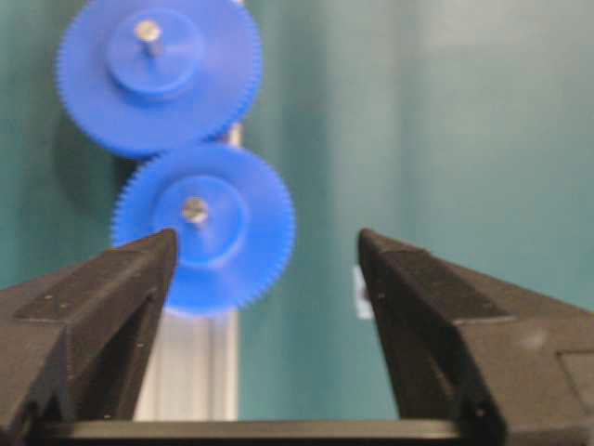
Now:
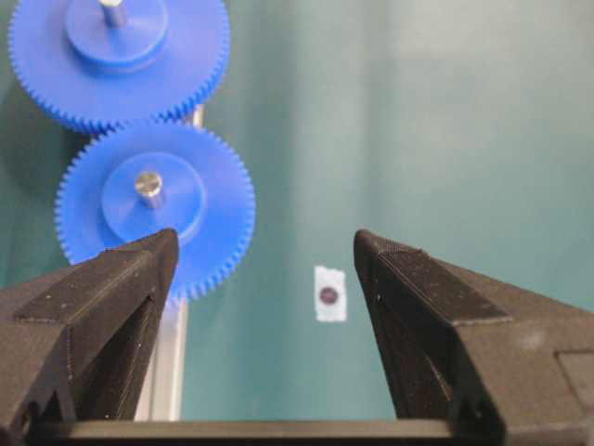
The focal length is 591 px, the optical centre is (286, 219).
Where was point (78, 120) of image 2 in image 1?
[125, 148]
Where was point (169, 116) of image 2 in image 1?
[208, 138]
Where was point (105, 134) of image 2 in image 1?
[151, 160]
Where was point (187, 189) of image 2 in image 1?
[228, 208]
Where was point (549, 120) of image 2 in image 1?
[583, 106]
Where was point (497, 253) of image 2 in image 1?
[534, 244]
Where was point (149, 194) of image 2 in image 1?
[195, 219]
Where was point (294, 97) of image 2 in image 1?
[326, 102]
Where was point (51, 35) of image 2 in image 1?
[94, 69]
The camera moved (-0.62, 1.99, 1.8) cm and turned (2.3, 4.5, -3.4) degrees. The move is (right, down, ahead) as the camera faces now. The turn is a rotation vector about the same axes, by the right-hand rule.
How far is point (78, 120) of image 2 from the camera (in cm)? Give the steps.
Match in image 1: (125, 148)
Lens distortion: small
Corrected for the turn = (125, 148) rotated by (-2.3, -4.5, 3.4) degrees = (79, 160)
Shift in y = 160 - 120 = 40 px
Pixels from centre = 160 - 219 = -59 px
Depth = (focal length * move down - pixels from centre * move ahead) / shift = (591 * 1.99 - (-59) * 1.8) / 40 = (1176.09 - (-106.2)) / 40 = 1282.29 / 40 = 32.1 cm
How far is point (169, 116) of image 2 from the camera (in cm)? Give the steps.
Match in image 1: (208, 138)
Lens distortion: small
Corrected for the turn = (208, 138) rotated by (-2.3, -4.5, 3.4) degrees = (165, 155)
Shift in y = 155 - 116 = 39 px
Pixels from centre = 155 - 219 = -64 px
Depth = (focal length * move down - pixels from centre * move ahead) / shift = (591 * 1.99 - (-64) * 1.8) / 39 = (1176.09 - (-115.2)) / 39 = 1291.29 / 39 = 33.1 cm
